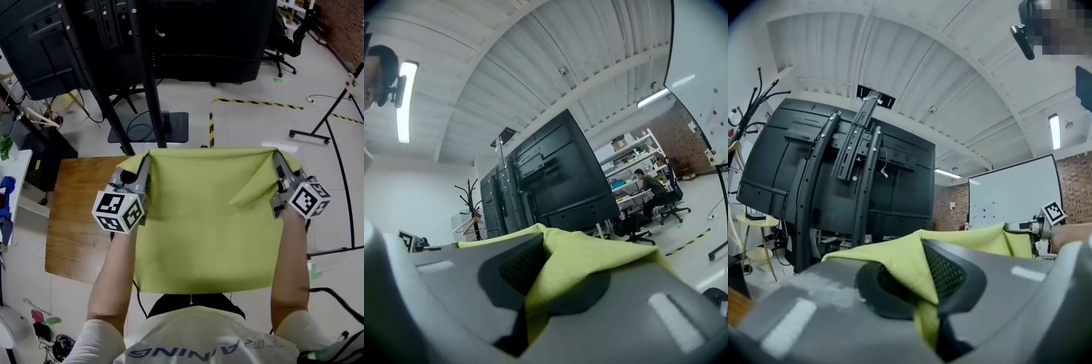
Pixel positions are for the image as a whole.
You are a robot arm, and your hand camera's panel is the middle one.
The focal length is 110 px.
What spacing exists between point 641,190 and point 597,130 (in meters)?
2.06

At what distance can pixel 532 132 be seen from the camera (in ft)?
7.04

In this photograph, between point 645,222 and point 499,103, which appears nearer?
point 645,222

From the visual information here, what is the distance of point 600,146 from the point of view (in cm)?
313.3

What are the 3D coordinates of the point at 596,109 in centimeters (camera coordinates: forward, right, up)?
(216.8, 121.5, 177.5)

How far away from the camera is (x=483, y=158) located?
2566 millimetres

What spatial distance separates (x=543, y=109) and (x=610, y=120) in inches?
81.60

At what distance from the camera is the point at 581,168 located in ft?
1.72

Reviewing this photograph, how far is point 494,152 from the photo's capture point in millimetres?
2589

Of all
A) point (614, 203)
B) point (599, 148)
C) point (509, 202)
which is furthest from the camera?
point (599, 148)

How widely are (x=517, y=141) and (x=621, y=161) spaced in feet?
9.00

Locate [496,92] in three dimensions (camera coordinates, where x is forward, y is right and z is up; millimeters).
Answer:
(1269, -758, 1353)

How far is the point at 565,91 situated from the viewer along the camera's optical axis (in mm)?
1600

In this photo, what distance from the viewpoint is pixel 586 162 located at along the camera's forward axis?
1.689 ft

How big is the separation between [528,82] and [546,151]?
4.908 feet

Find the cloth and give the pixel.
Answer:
(581, 256)

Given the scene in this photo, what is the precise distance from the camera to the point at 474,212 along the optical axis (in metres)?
1.04

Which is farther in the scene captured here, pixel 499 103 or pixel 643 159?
pixel 643 159
